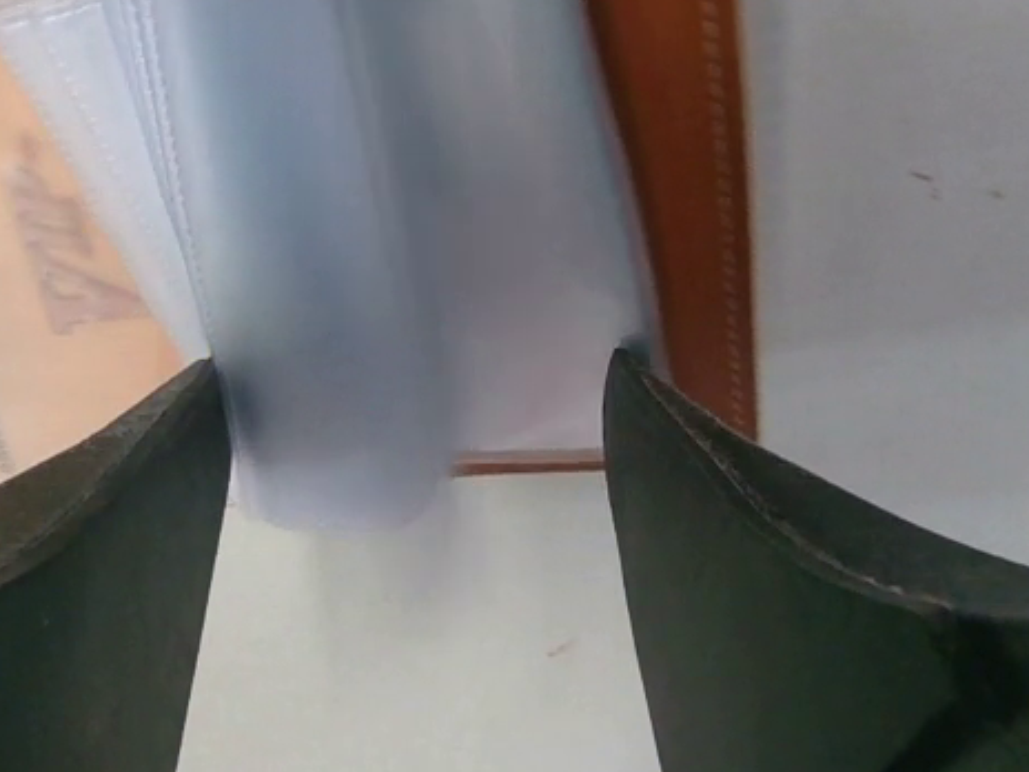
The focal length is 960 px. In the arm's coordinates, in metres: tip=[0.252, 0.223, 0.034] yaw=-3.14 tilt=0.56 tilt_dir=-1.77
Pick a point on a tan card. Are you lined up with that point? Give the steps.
Tan card: at (9, 344)
Where the gripper would land: (415, 370)
Error right in the picture ≈ -0.068 m
Error up in the picture ≈ -0.002 m
Picture right, in the arm's axes = (cos(yaw), sin(yaw)) = (cos(-3.14), sin(-3.14)) = (-1.000, -0.002)
Picture up, in the arm's axes = (-sin(yaw), cos(yaw)) = (0.002, -1.000)
Move = error right × picture right + error up × picture up = -0.068 × (-1.000, -0.002) + (-0.002) × (0.002, -1.000) = (0.068, 0.002) m
Goal = tip + move = (0.252, 0.223) + (0.068, 0.002) = (0.320, 0.225) m
Distance to move = √(0.068² + 0.002²) = 0.068 m
Lined up (within 0.02 m)? 0.068 ≥ 0.02, so no
